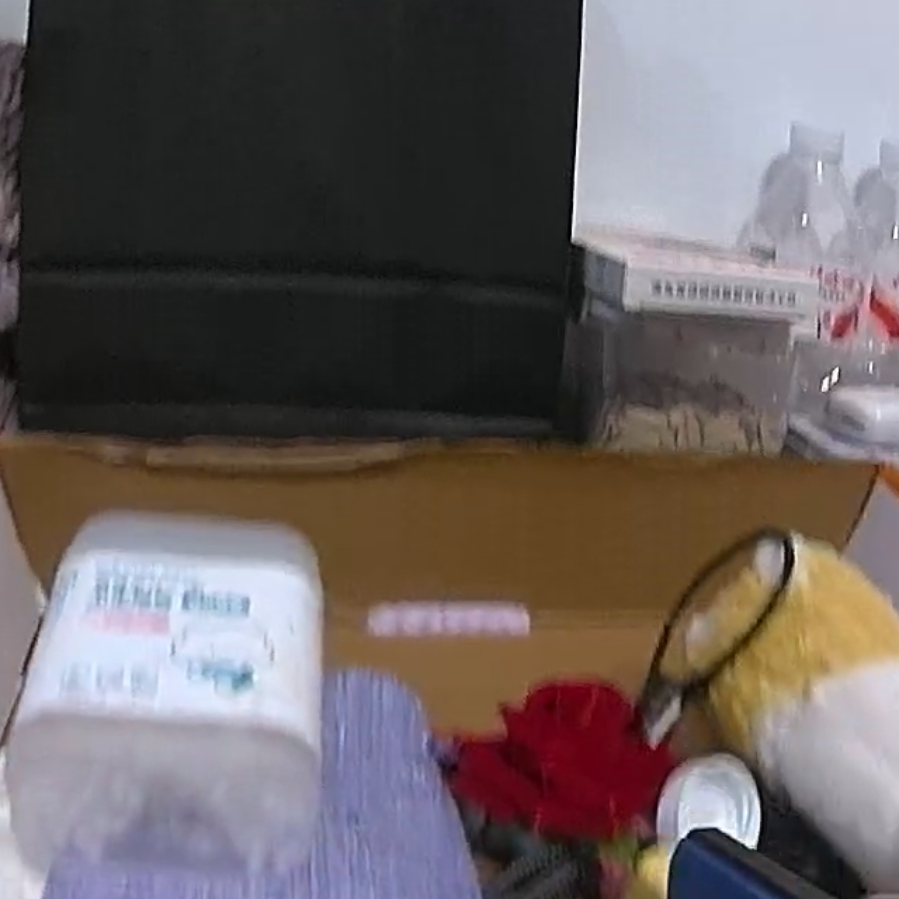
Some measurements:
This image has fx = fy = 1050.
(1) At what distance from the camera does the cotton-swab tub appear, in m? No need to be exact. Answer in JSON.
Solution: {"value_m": 0.20}
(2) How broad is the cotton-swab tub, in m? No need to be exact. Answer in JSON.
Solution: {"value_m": 0.06}
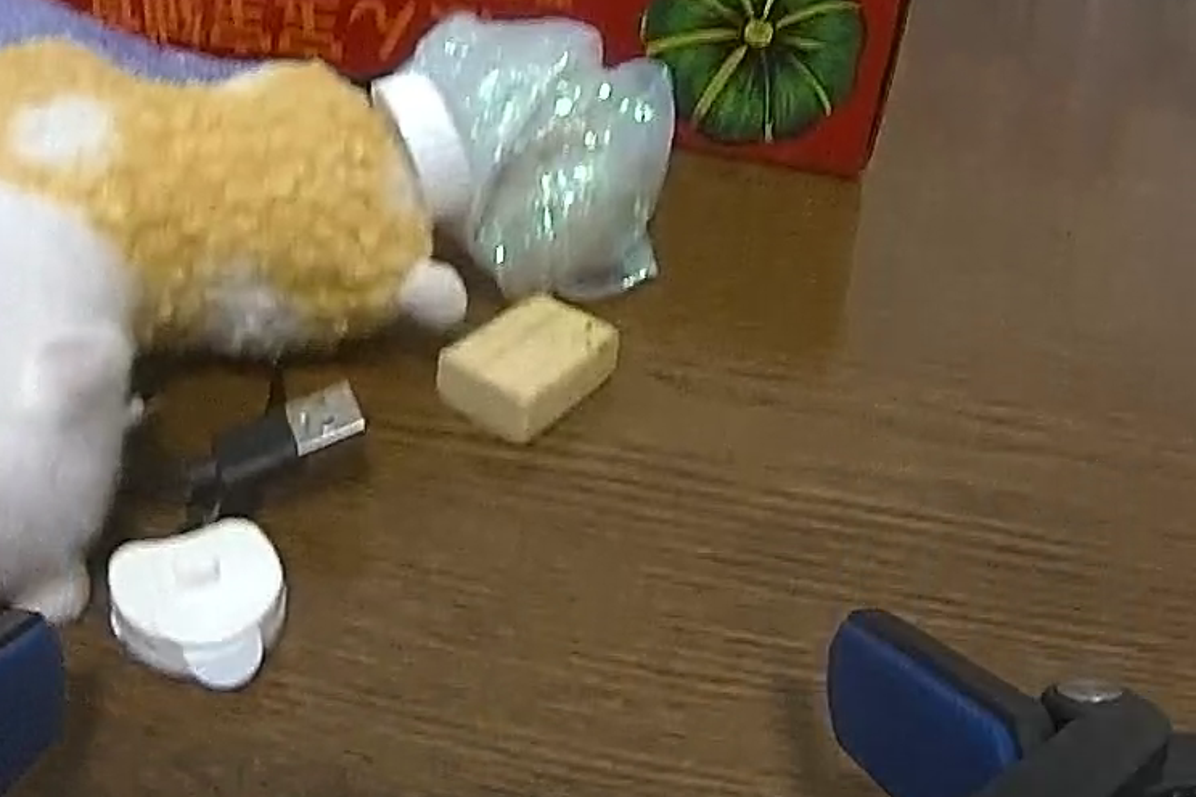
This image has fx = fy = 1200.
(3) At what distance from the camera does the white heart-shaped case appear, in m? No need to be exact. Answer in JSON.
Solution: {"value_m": 0.18}
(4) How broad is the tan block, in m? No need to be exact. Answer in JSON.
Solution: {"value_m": 0.02}
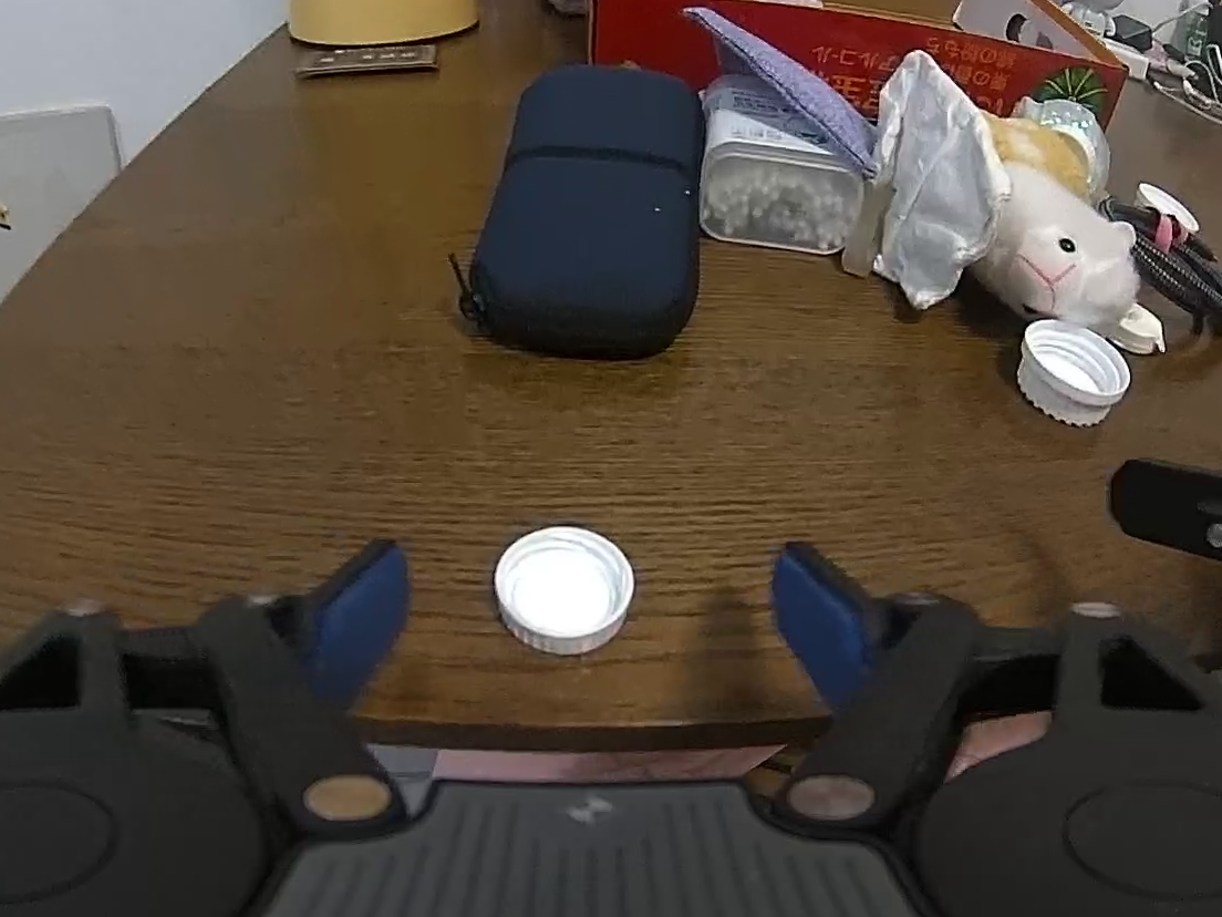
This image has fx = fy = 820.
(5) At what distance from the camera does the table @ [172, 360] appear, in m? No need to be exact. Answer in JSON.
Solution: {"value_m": 0.24}
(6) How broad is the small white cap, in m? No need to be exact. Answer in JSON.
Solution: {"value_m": 0.03}
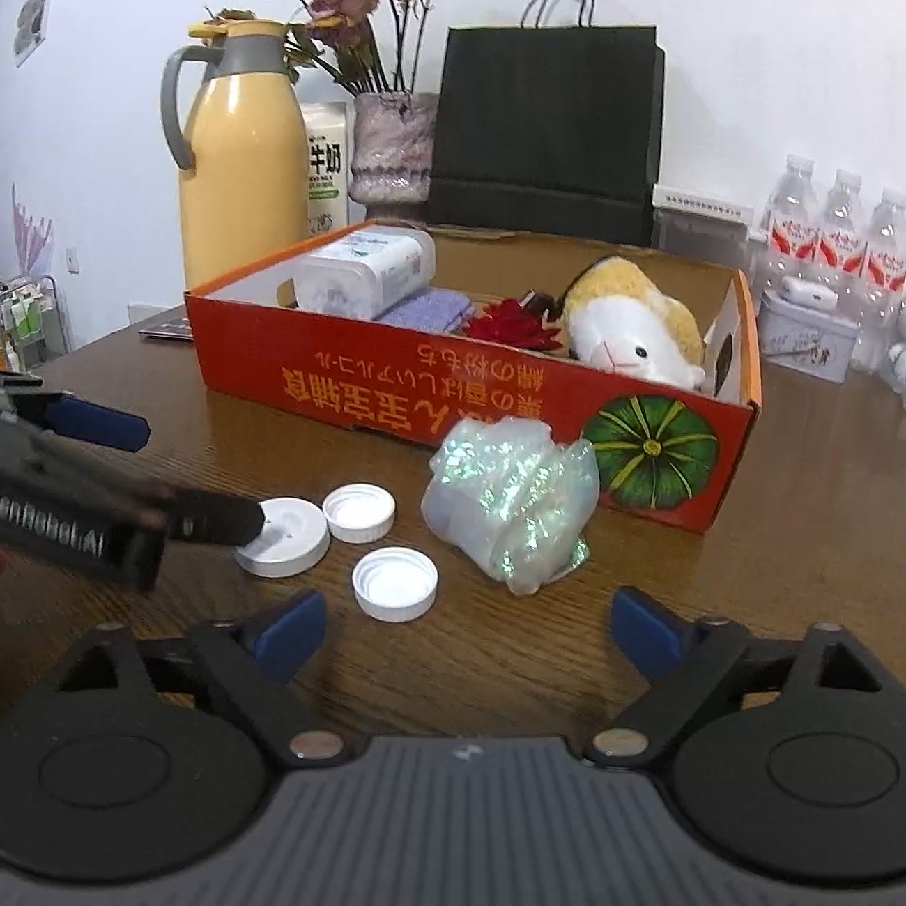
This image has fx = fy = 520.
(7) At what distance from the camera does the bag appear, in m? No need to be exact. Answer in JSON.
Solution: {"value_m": 0.17}
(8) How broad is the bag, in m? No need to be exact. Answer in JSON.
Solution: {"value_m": 0.06}
